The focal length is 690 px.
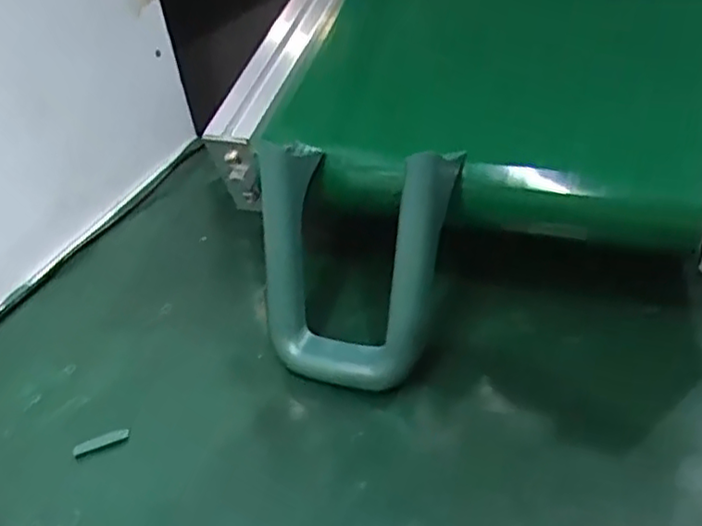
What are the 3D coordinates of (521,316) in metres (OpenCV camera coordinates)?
(0.121, 0.038, 0.486)

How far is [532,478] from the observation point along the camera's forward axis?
40.7 cm

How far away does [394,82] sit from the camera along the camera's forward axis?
1.30 meters

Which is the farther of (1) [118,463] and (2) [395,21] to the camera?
(2) [395,21]

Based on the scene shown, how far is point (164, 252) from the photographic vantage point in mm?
616

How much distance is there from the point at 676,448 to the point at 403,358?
0.17 meters

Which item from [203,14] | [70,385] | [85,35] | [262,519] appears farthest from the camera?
[203,14]

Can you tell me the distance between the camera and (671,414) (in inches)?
16.64

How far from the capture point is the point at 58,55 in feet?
2.20

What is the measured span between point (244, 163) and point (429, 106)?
3.132ft

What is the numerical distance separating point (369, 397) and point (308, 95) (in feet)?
3.40

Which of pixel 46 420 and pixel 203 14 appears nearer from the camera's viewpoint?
pixel 46 420

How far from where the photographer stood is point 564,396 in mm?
434

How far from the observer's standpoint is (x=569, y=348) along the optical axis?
466 mm

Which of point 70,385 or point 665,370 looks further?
point 70,385

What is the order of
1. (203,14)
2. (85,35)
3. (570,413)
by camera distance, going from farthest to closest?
(203,14) > (85,35) > (570,413)

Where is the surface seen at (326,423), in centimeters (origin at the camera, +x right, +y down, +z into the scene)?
(-1.6, 10.2, 43.8)

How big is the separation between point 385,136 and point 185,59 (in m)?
0.54

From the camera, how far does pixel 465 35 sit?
3.477 feet

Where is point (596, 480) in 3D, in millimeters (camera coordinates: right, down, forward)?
(144, 127, 402)

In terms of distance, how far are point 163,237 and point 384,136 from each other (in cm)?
94.2

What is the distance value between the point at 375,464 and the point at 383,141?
1191mm

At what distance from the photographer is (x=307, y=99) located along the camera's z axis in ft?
4.61
